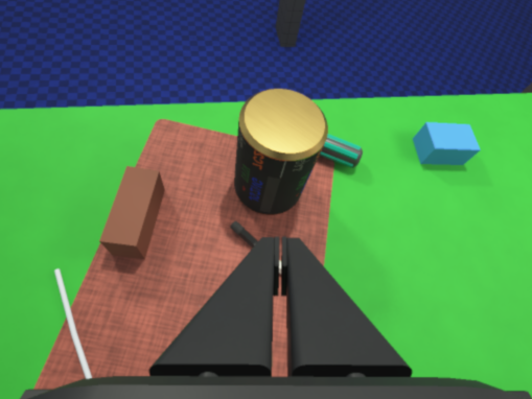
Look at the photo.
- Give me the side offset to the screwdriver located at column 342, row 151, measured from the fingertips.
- Right 6.9 centimeters.
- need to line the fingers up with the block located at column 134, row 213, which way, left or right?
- Left.
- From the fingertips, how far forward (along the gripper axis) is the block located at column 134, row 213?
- ~12.3 centimeters.
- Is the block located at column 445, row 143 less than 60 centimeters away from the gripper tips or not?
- Yes.
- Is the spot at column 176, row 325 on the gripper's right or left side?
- Left.
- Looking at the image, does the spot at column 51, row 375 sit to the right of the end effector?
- No.
